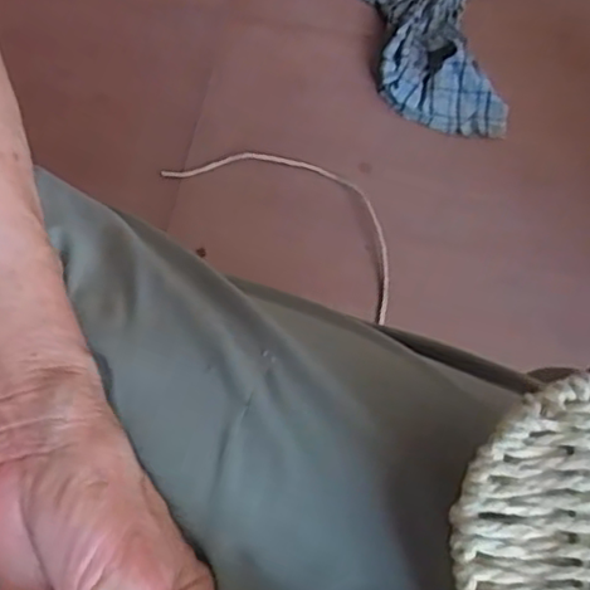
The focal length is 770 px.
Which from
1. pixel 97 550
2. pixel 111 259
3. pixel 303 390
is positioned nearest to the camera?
pixel 97 550

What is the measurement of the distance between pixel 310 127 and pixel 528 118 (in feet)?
0.819

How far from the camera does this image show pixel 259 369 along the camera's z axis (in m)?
0.295

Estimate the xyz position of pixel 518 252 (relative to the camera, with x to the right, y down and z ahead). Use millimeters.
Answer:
(225, -47, 838)

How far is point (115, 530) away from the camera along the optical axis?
252mm

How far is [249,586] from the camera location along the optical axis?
0.287 meters

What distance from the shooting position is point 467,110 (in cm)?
89.9

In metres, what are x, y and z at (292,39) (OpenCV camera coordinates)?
(-0.004, -0.318, 0.940)

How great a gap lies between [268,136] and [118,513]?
25.43 inches

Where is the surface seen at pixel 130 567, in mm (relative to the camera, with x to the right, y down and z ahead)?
(-54, 88, 250)

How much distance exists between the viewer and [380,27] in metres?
0.938

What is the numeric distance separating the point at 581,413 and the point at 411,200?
62.3 centimetres

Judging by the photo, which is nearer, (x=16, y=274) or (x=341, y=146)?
(x=16, y=274)

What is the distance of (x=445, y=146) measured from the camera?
0.893 meters

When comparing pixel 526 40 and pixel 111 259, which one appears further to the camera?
pixel 526 40

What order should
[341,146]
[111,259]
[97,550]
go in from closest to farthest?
[97,550] < [111,259] < [341,146]

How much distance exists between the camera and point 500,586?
244 millimetres

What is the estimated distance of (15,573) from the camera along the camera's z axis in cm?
27.2

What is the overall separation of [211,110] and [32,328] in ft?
2.151

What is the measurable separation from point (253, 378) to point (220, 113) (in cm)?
63.7

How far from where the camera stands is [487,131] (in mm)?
899

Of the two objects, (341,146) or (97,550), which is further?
(341,146)

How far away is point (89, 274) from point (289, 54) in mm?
676
